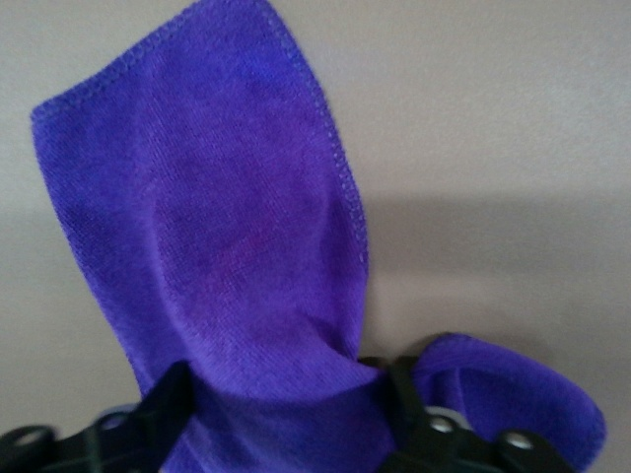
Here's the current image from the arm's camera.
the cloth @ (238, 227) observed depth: 13.3 cm.
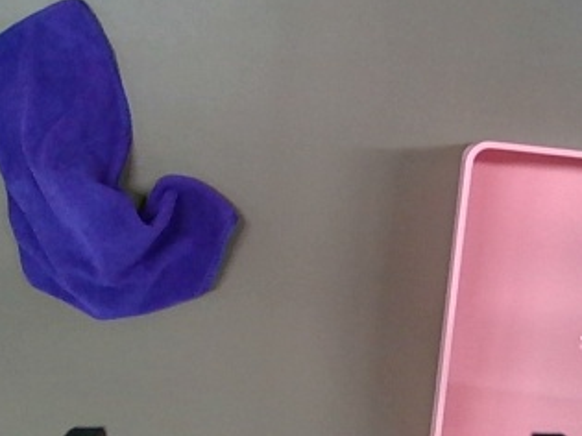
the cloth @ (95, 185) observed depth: 55.0 cm.
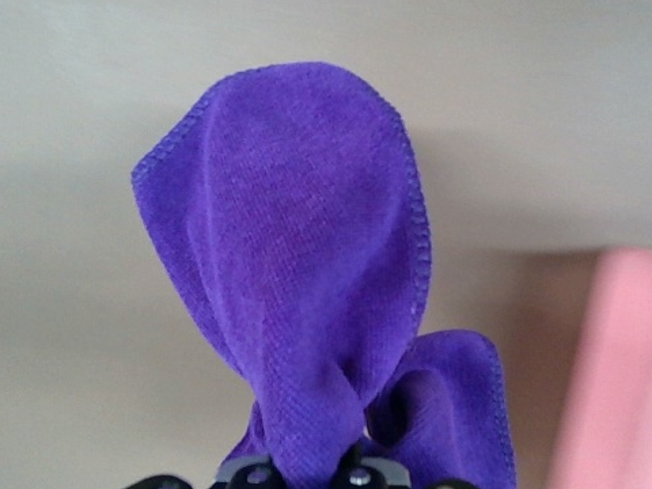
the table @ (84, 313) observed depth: 35.0 cm.
